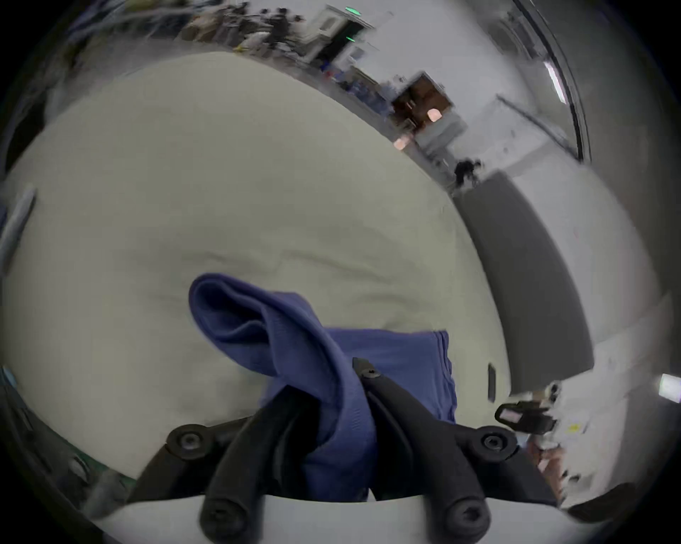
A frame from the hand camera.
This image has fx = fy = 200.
<question>Please verify whether the lens is less than 400 inches from the spot at x=449, y=170. Yes or no?</question>
<answer>yes</answer>
<question>What distance is the spot at x=426, y=108 from the camera at? (Unit: inches)</question>
<answer>around 205.0 inches</answer>
<question>When you look at this photo, can you tell me which of the two, the spot at x=497, y=365 or the spot at x=180, y=259, is positioned farther away from the camera that took it?</question>
<answer>the spot at x=497, y=365</answer>
<question>Distance of the spot at x=170, y=333 from the lens? (Unit: inches)</question>
<answer>around 6.8 inches</answer>
<question>camera distance: the spot at x=263, y=152 less than the spot at x=249, y=390? Yes or no?</question>
<answer>no</answer>
<question>Please estimate how far the spot at x=449, y=170 lies from the spot at x=263, y=152. (Unit: inches)</question>
<answer>around 255.2 inches</answer>
<question>Measure the straight-line distance from the spot at x=180, y=259 to the spot at x=170, y=333. (Unit: inches)</question>
<answer>around 3.8 inches</answer>
